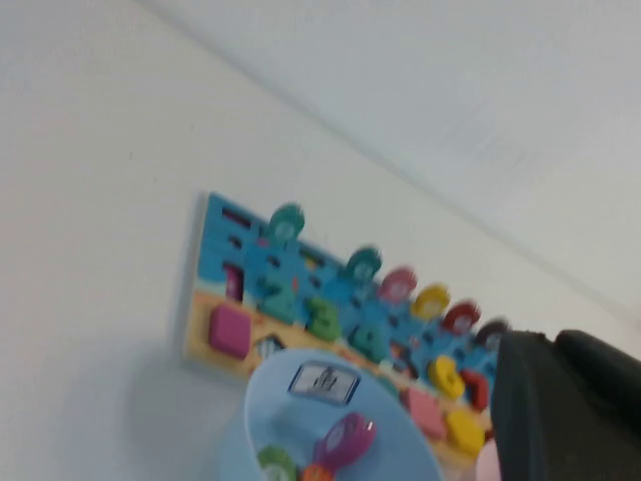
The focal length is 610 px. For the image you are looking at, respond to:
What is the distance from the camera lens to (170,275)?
1.280ft

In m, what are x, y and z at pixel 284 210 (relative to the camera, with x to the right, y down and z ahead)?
(-0.029, -0.028, 0.475)

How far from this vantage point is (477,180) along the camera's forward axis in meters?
0.848

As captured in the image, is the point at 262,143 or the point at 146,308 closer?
the point at 146,308

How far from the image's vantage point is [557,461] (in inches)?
2.69

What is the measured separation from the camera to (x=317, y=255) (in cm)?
51.0

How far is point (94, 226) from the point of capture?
1.246 ft

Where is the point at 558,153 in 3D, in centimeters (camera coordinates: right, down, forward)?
(31.7, -12.5, 82.4)

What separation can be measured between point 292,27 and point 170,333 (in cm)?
46.8

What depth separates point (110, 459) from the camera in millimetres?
278

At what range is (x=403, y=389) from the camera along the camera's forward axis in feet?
1.424

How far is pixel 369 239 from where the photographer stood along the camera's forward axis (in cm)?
60.7

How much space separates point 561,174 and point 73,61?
63.3 centimetres

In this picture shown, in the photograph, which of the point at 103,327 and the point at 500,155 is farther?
the point at 500,155

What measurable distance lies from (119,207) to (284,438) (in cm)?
18.8

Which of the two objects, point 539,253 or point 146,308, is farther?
point 539,253

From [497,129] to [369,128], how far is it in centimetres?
16.8

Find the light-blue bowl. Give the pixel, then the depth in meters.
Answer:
(301, 422), 0.348 meters
